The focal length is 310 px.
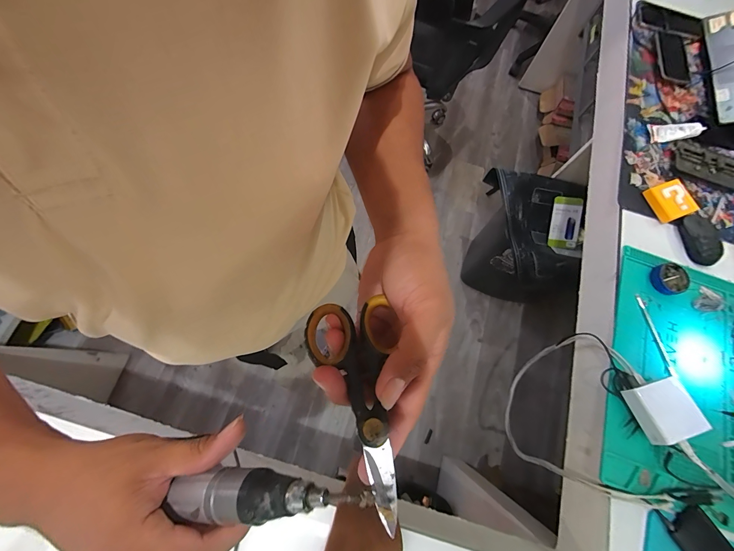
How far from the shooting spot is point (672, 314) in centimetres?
58.9

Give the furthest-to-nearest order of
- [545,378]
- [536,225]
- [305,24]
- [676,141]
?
1. [545,378]
2. [536,225]
3. [676,141]
4. [305,24]

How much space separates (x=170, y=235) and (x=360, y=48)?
0.151 meters

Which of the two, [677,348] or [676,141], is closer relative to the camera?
[677,348]

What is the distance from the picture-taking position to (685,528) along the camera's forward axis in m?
0.472

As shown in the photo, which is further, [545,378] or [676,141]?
[545,378]

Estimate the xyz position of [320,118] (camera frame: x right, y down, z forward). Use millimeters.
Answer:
(-28, -97, 190)

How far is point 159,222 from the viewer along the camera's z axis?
0.168 metres

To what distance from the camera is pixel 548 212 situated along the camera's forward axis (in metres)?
1.010

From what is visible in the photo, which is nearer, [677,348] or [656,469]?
[656,469]

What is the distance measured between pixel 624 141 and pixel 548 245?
1.194ft

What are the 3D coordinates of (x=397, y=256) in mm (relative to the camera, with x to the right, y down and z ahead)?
(21, -13, 216)

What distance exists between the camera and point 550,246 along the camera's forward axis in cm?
101.1

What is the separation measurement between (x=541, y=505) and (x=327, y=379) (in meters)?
1.009

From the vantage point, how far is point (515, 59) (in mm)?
1671

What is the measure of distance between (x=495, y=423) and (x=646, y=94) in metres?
1.104

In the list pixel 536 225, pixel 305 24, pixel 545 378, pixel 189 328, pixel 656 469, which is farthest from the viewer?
pixel 545 378

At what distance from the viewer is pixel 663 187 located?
0.640 meters

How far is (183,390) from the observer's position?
1.210 m

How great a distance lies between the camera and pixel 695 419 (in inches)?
19.11

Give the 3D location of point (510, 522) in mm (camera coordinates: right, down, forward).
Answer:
(318, 546, 686)

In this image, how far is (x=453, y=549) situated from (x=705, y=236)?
0.899 metres

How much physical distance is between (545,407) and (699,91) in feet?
3.554
